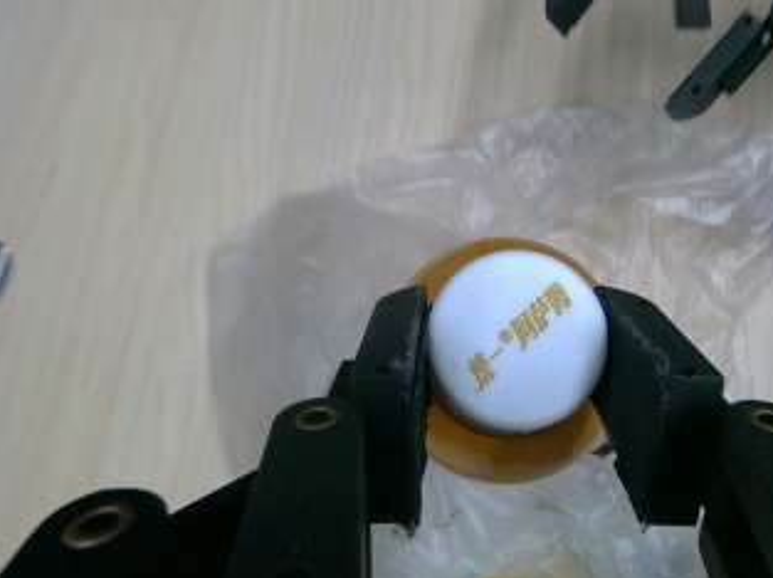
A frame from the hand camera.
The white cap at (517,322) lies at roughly four inches from the camera.
